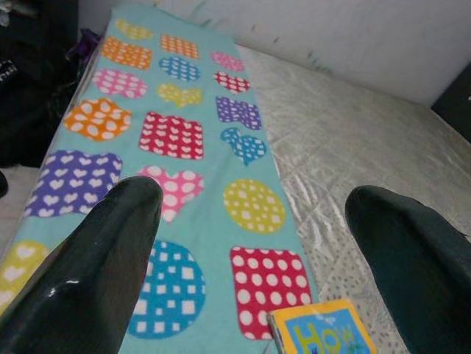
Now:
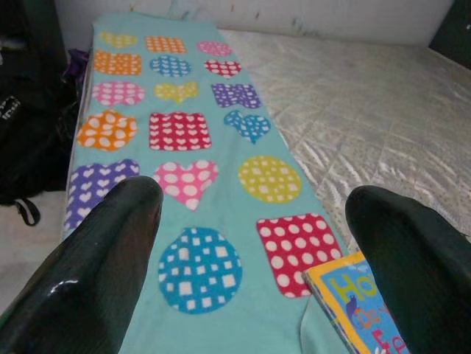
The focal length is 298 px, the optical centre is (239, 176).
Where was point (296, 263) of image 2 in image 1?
[263, 301]
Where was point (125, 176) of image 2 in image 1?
[105, 171]
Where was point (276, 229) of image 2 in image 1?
[250, 260]
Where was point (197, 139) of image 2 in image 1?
[189, 148]
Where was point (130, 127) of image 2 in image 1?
[123, 121]
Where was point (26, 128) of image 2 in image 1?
[15, 96]
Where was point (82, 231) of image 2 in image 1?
on the gripper
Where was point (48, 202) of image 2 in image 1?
[20, 177]
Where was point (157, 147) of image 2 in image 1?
[147, 147]
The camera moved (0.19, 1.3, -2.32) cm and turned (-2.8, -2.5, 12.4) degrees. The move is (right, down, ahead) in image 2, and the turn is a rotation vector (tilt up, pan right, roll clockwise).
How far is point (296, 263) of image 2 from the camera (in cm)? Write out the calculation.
Match in image 1: (263, 301)
Lens distortion: small
With the camera's turn undone = (263, 301) rotated by (2.8, 2.5, -12.4) degrees = (300, 276)
Parallax in y = 276 - 263 = 13 px
Pixels from centre = 276 - 176 = 100 px
Depth = (focal length * move down - pixels from centre * move ahead) / parallax = (298 * 1.3 - 100 * (-2.32)) / 13 = (387.4 - (-232)) / 13 = 619.4 / 13 = 47.6 cm
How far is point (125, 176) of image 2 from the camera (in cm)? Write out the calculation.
Match in image 1: (105, 171)
Lens distortion: small
With the camera's turn undone = (105, 171) rotated by (2.8, 2.5, -12.4) degrees = (121, 184)
Parallax in y = 184 - 176 = 8 px, too small to triangulate
Depth: about 52.8 cm
